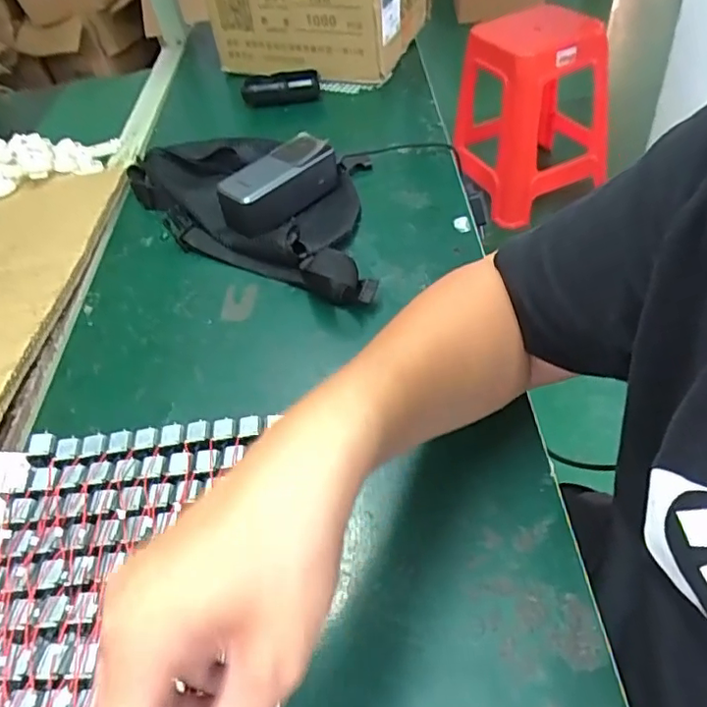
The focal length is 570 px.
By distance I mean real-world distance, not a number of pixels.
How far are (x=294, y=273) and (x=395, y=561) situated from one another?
0.29 m

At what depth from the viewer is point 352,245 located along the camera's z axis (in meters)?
0.58

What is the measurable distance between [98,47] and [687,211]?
9.241ft

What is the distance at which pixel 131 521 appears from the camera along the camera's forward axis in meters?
0.38

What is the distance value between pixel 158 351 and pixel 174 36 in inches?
29.55

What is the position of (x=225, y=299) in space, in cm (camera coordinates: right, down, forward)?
(-12.2, -5.1, 54.8)

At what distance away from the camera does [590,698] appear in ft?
1.01

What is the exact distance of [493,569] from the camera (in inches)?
14.14

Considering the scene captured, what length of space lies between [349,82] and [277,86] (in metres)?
0.10

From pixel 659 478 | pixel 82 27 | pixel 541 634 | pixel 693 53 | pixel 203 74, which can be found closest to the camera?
pixel 659 478

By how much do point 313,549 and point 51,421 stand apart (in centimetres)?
35.7

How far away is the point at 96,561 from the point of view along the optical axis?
367 mm

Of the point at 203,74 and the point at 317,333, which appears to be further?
the point at 203,74

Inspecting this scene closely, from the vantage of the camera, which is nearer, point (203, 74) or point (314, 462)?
point (314, 462)

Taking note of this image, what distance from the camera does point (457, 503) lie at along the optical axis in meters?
0.39

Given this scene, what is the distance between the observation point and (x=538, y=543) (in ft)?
1.20

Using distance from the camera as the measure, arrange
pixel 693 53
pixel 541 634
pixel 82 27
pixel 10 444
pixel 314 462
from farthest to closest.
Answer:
pixel 82 27, pixel 693 53, pixel 10 444, pixel 541 634, pixel 314 462

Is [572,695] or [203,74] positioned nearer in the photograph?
[572,695]

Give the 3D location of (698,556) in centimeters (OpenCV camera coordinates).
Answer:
(15.1, 8.9, 25.2)

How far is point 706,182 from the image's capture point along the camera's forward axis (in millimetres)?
231

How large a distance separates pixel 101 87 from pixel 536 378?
991 mm

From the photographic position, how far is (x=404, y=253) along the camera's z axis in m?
0.58

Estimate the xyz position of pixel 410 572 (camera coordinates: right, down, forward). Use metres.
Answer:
(0.036, 0.138, 0.362)
